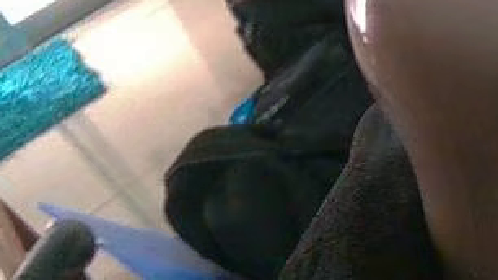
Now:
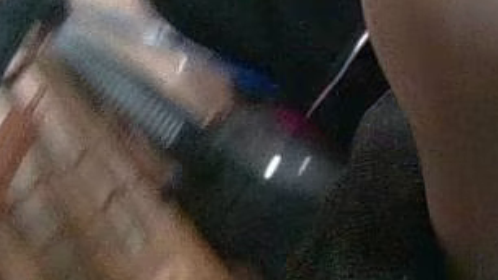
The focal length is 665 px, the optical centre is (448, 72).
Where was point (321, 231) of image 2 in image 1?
on the gripper
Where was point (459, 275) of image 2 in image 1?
on the gripper
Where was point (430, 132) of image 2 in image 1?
on the gripper
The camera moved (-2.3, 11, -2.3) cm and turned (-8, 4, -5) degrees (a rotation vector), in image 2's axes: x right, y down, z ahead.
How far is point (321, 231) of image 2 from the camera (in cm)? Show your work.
In image 1: it moves with the camera, so can't triangulate
Estimated depth ≈ 6.7 cm
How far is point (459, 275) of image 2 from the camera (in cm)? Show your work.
In image 1: it moves with the camera, so can't triangulate
Estimated depth ≈ 6.2 cm
